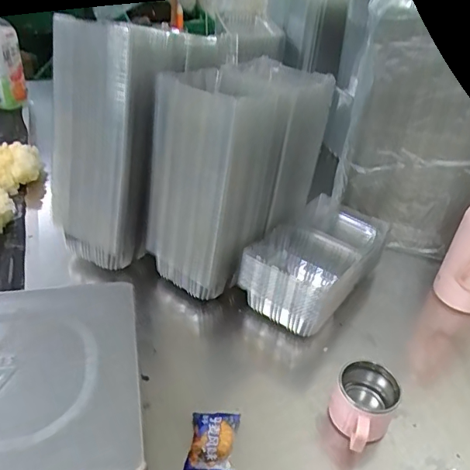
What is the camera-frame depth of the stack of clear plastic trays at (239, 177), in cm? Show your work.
Edge pixels: (215, 67), (215, 298)
True size across the line of sight: about 32.9 cm
Size in pixels = 298 - 67 = 231 px
Focal length: about 470 px
Depth = focal length * true size / size in pixels = 470 * 32.9 / 231 = 66.9 cm
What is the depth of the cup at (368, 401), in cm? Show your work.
Edge pixels: (385, 368), (349, 449)
True size across the line of sight: about 9.6 cm
Size in pixels = sqrt((385 - 349)^2 + (449 - 368)^2) = 89 px
Depth = focal length * true size / size in pixels = 470 * 9.6 / 89 = 50.7 cm
